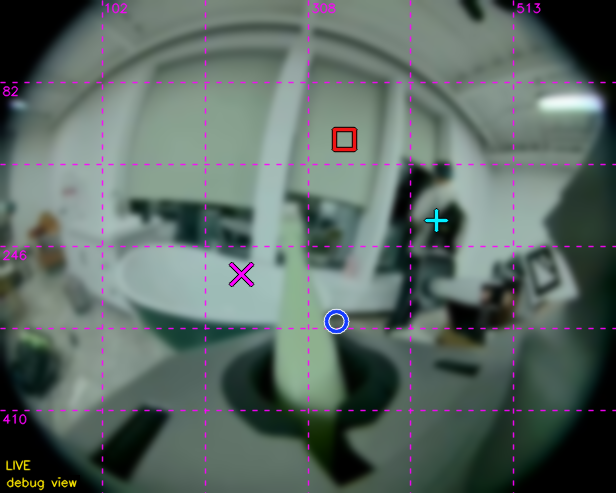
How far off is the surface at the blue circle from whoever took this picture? 133.0 cm
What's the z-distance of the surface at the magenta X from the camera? 105.3 cm
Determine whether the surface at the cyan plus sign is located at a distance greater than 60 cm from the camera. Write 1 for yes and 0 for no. 1
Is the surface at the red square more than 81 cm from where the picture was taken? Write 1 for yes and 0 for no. 1
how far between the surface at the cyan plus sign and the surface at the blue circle 123.3 cm
